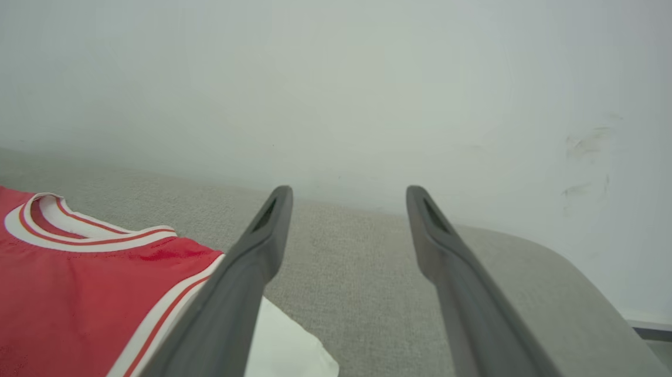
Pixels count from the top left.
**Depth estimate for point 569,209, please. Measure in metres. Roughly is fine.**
0.53 m

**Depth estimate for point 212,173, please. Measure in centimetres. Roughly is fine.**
57 cm

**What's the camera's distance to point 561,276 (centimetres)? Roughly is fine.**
33 cm

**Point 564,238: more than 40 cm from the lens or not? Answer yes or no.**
yes

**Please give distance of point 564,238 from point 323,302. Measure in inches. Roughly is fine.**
23 in

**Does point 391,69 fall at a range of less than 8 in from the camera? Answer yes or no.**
no

